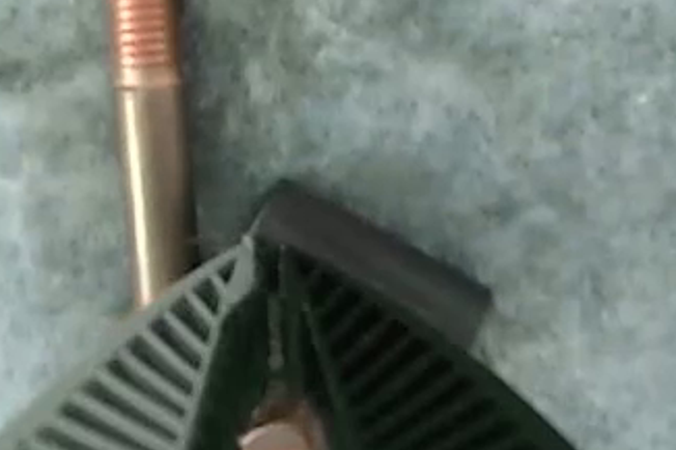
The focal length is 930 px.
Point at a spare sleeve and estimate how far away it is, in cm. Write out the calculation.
Position in the image: (378, 262)
Edge pixels: (264, 201), (483, 319)
Apparent size = sqrt((483 - 264)^2 + (319 - 201)^2) = 249 px
Physical size ≈ 3.5 cm
Distance = focal length * physical size / apparent size = 930 * 3.5 / 249 = 13.1 cm
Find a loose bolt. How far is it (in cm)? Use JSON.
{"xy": [144, 79], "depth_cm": 12.2}
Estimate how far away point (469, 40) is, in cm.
12.7
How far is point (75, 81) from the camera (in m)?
0.128
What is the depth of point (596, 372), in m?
0.141
